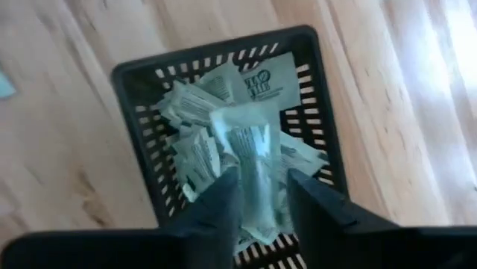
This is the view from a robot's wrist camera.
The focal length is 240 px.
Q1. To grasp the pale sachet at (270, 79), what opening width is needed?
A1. 3 cm

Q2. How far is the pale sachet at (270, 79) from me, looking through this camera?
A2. 15 cm

